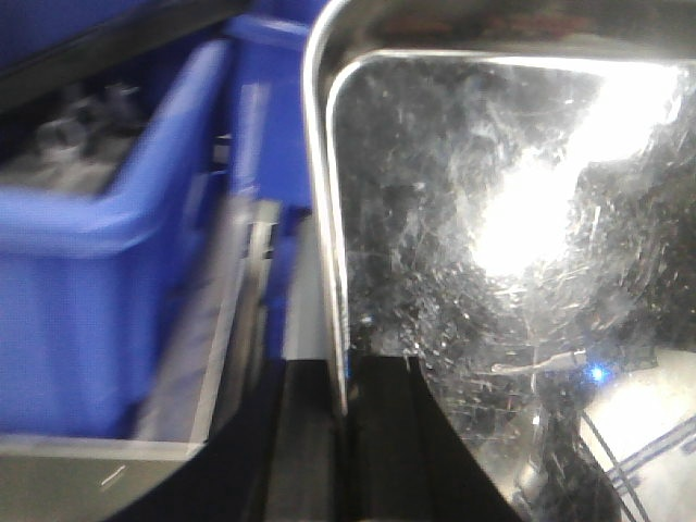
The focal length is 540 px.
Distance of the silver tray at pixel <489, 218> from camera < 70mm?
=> no
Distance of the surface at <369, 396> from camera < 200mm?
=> yes
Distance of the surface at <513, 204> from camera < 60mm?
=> no
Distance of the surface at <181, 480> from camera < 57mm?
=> no
